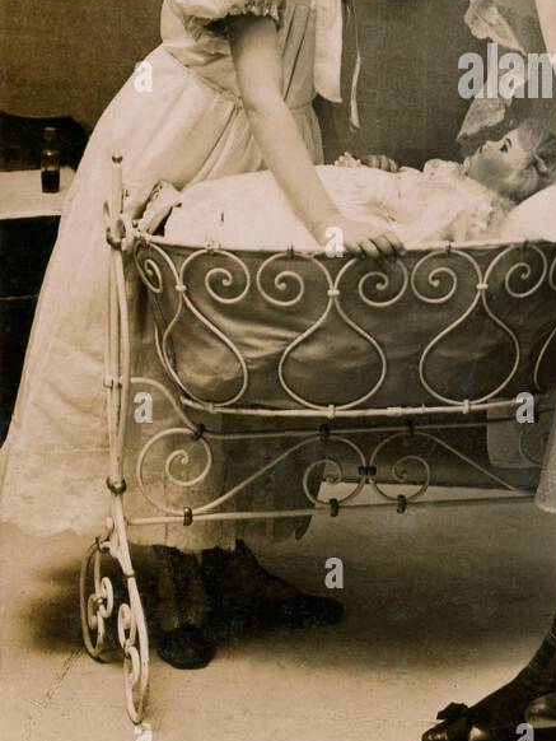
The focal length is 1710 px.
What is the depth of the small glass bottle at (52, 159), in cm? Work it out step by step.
Edge pixels: (50, 125), (50, 195)
Real size ≈ 10.8 cm
Size in the image = 195 - 125 = 70 px
Distance = focal length * real size / size in the image = 1710 * 10.8 / 70 = 263.8 cm
